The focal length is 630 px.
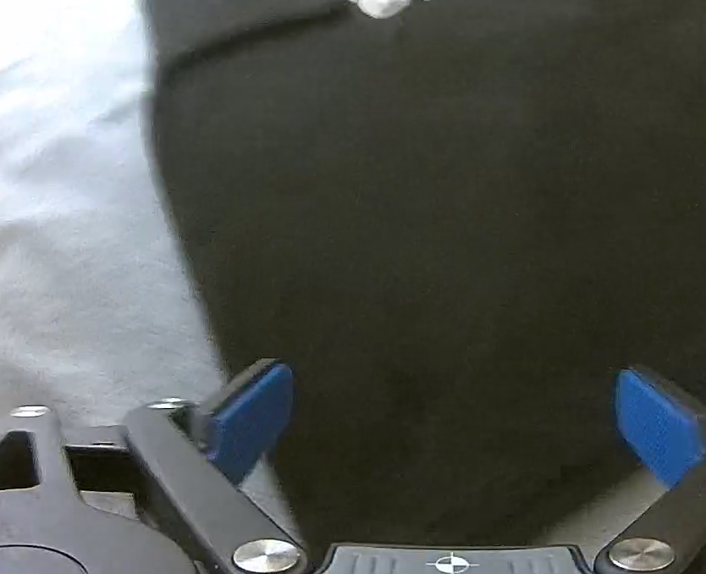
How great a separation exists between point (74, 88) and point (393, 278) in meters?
0.311

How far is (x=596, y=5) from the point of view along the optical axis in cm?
34.0

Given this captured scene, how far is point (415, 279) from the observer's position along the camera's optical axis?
24.2cm

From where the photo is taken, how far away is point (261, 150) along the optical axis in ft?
1.015

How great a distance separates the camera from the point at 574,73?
0.990 ft

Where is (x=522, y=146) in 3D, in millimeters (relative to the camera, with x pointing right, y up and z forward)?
(76, 63, 275)

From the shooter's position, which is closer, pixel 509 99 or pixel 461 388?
pixel 461 388

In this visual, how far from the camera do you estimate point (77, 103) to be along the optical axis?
1.302 feet

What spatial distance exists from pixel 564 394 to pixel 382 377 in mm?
63

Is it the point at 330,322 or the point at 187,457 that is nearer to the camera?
the point at 187,457

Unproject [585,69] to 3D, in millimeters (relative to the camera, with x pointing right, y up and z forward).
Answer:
(120, 113, 301)

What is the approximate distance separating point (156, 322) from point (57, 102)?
0.243m

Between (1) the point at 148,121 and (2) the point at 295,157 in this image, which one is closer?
(2) the point at 295,157

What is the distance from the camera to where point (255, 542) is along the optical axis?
0.234 ft

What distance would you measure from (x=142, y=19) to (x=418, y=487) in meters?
0.430

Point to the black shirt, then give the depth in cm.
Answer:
(494, 174), 26.7 cm

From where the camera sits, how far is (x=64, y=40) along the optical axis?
0.485m

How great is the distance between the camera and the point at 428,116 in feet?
0.987
